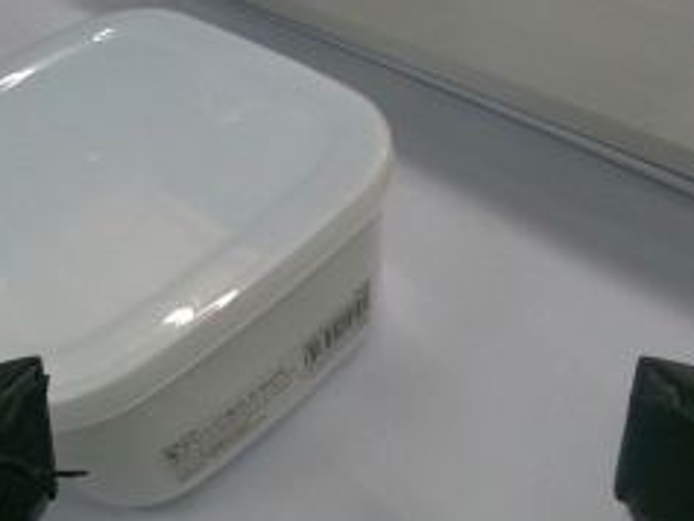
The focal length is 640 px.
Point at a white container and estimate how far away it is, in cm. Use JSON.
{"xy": [197, 150], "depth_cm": 15.6}
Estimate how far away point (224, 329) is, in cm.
13.3
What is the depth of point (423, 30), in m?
0.25
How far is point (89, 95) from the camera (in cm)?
17.4
